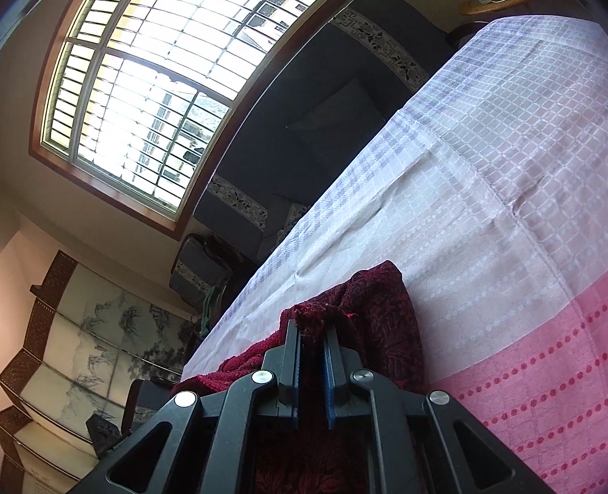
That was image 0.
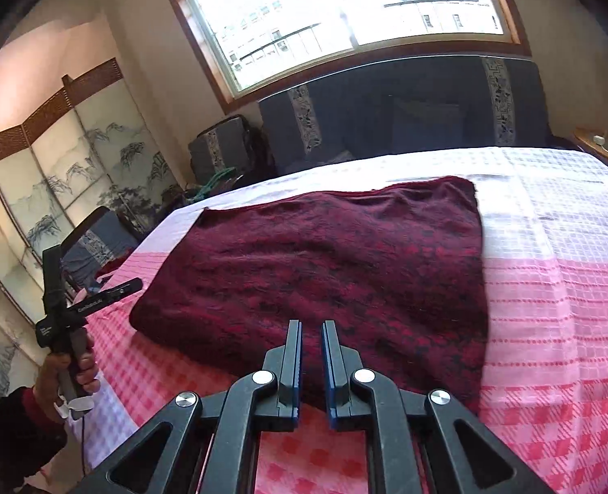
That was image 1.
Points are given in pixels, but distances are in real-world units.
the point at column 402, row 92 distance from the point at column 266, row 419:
124.1 cm
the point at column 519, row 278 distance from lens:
16.5 cm
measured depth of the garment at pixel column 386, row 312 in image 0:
13.8 cm
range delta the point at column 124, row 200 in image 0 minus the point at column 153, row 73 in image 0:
40.6 cm
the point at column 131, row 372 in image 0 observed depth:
149.8 cm
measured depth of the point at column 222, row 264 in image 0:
149.7 cm
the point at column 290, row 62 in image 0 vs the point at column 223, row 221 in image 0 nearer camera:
the point at column 290, row 62 in image 0
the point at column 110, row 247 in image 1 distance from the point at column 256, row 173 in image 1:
107.7 cm
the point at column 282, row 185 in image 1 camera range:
53.1 cm
